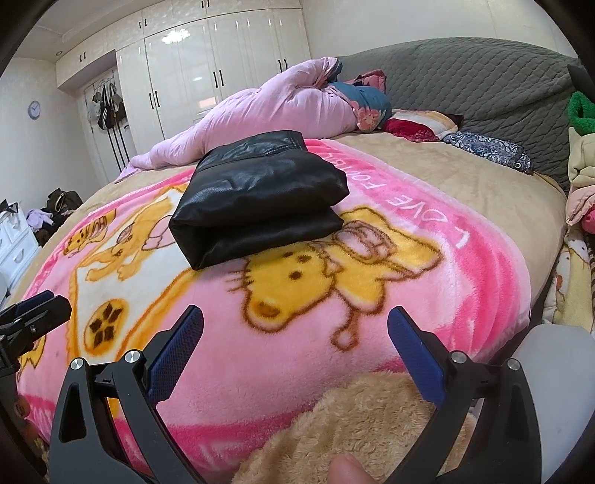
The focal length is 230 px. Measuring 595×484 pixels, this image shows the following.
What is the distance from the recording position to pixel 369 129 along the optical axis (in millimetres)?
972

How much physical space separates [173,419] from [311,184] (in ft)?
0.873

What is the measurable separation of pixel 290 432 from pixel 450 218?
0.312m

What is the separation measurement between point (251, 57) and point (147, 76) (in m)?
1.289

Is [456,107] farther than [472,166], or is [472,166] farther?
[456,107]

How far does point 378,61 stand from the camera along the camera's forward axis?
113.1cm

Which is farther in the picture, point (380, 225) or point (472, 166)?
point (472, 166)

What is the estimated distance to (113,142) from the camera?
229.9 cm

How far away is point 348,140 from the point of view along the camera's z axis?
34.15 inches

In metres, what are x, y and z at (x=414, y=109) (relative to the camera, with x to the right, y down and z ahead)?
(0.703, -0.804, 1.046)

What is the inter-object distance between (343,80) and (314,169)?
190.0 cm

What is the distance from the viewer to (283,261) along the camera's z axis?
253mm

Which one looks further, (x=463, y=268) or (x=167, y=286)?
(x=167, y=286)

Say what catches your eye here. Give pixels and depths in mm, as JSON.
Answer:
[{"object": "jacket", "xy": [259, 194], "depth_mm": 244}, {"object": "tan fluffy fabric", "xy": [353, 428], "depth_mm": 100}]

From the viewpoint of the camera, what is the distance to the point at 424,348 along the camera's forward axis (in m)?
0.071

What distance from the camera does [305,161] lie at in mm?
259

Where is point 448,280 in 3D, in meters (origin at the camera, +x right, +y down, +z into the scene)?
(0.148, 0.035, 0.183)

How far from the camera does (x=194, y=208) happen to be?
0.234 meters
